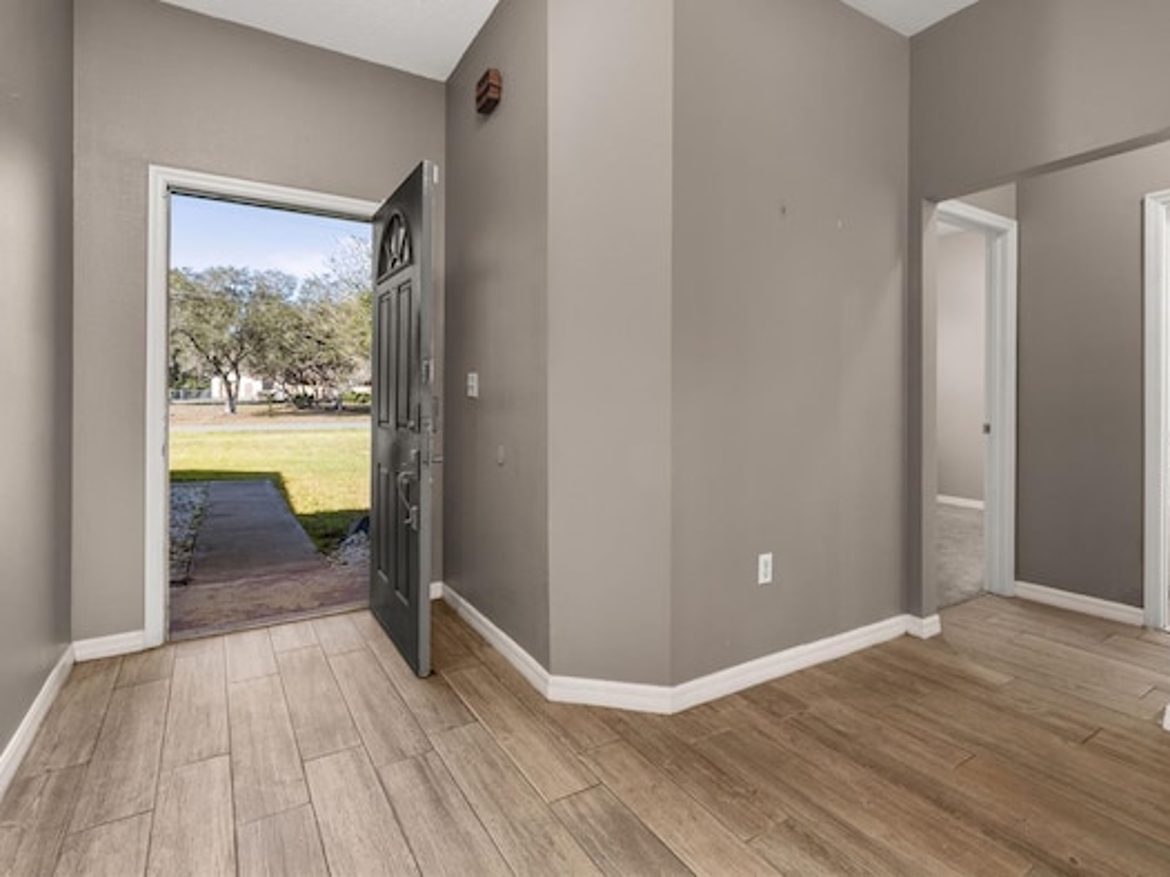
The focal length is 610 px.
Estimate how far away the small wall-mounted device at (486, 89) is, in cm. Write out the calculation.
Endpoints: (490, 67), (486, 116)
Actual size ≈ 21.8 cm
Size in the image = √((490 - 486)² + (116 - 67)²) = 49 px
Distance from the camera = focal length · actual size / size in the image = 610 · 21.8 / 49 = 271.4 cm
